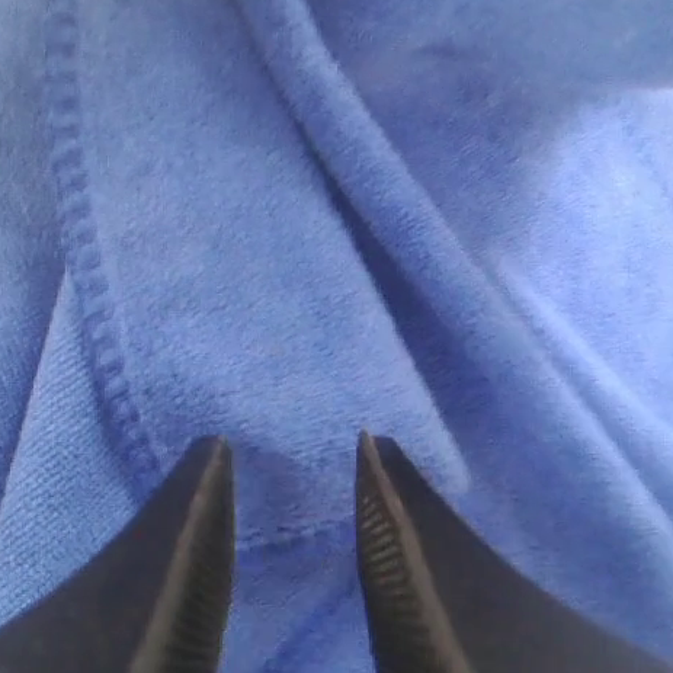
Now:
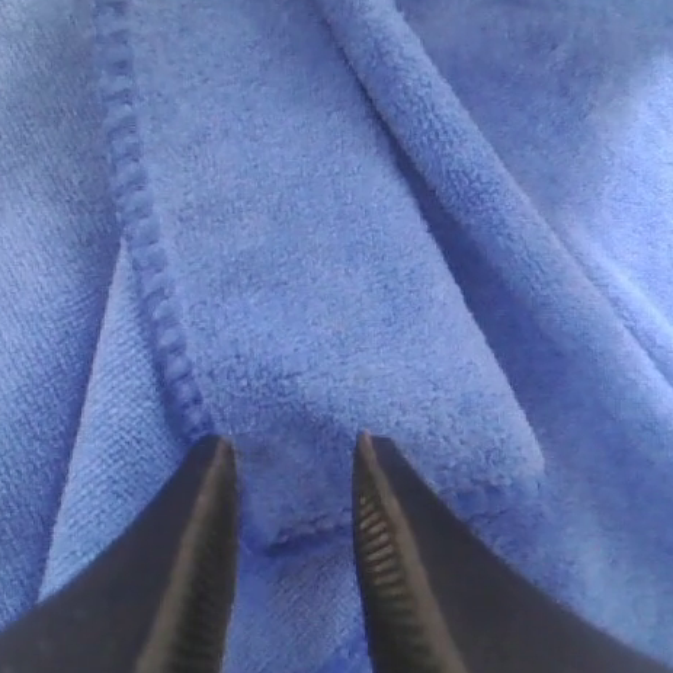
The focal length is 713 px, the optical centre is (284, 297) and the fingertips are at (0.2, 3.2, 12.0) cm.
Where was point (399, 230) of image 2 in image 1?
[332, 261]
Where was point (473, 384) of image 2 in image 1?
[400, 405]
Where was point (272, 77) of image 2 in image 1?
[215, 118]
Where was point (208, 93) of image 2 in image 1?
[153, 130]
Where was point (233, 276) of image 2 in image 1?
[172, 301]
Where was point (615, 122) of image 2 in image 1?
[542, 166]
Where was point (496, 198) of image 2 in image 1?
[423, 233]
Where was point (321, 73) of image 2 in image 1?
[261, 115]
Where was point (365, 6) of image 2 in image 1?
[302, 55]
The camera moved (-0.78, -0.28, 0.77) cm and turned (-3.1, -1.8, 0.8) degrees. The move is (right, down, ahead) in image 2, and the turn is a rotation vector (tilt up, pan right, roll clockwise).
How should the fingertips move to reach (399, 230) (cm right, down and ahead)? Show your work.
In image 1: (332, 261)
Lens distortion: small
With the camera's turn undone = (332, 261) rotated by (3.1, 1.8, -0.8) degrees = (354, 221)
Shift in x = 354 - 399 = -45 px
Pixels from centre = 354 - 284 = 70 px
Depth = (focal length * move right - pixels from centre * move ahead) / shift = (713 * (-0.78) - 70 * 0.77) / (-45) = (-556.14 - 53.9) / (-45) = -610.04 / (-45) = 13.6 cm
Right of the camera = (x - centre x) * depth / focal length = (399 - 284) * 13.6 / 713 = 2.2 cm
Down from the camera = (y - centre y) * depth / focal length = (230 - 297) * 13.6 / 713 = -1.3 cm
From the fingertips = (right, down, depth) - fingertips = (2.2, -1.3, 13.6) - (0.2, 3.2, 12.0) = (2.0, -4.5, 1.6) cm
Between the fingers? no
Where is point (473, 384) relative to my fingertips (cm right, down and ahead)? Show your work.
In image 1: (400, 405)
Lens distortion: small
With the camera's turn undone = (400, 405) rotated by (3.1, 1.8, -0.8) degrees = (424, 365)
Shift in x = 424 - 473 = -49 px
Pixels from centre = 424 - 284 = 140 px
Depth = (focal length * move right - pixels from centre * move ahead) / shift = (713 * (-0.78) - 140 * 0.77) / (-49) = (-556.14 - 107.8) / (-49) = -663.94 / (-49) = 13.5 cm
Right of the camera = (x - centre x) * depth / focal length = (473 - 284) * 13.5 / 713 = 3.6 cm
Down from the camera = (y - centre y) * depth / focal length = (384 - 297) * 13.5 / 713 = 1.6 cm
From the fingertips = (right, down, depth) - fingertips = (3.6, 1.6, 13.5) - (0.2, 3.2, 12.0) = (3.4, -1.6, 1.5) cm
Between the fingers? no
